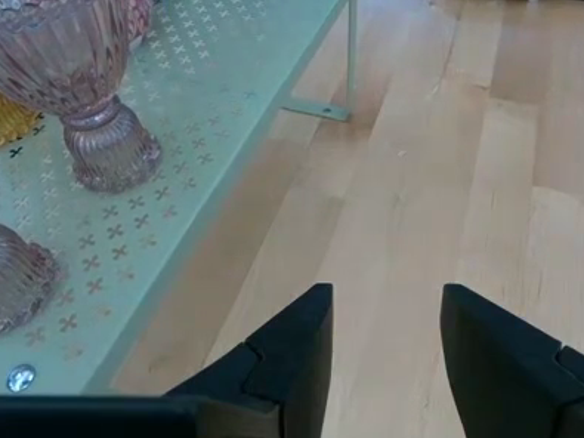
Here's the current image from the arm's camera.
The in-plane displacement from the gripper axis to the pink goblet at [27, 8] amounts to 10 cm to the left and 7 cm up.
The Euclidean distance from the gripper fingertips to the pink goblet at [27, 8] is 13 cm.
